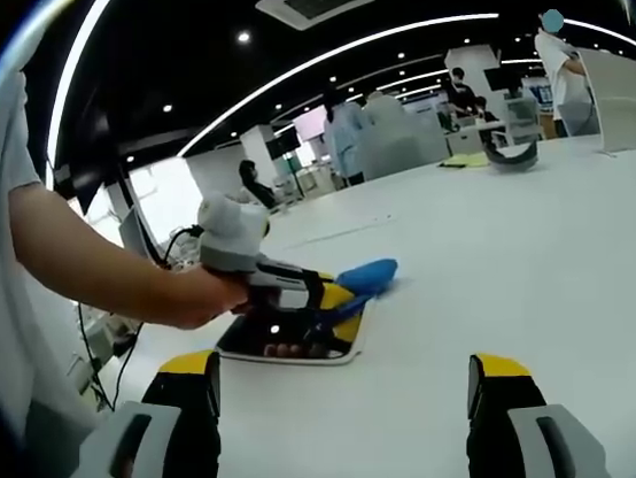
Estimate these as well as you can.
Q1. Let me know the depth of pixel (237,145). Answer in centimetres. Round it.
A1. 605 cm.

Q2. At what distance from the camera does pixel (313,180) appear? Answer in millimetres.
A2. 4914 mm.

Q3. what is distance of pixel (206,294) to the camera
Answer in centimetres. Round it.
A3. 22 cm.

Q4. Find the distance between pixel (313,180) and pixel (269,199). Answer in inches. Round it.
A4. 105 in.

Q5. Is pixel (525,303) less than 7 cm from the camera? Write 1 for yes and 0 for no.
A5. 0

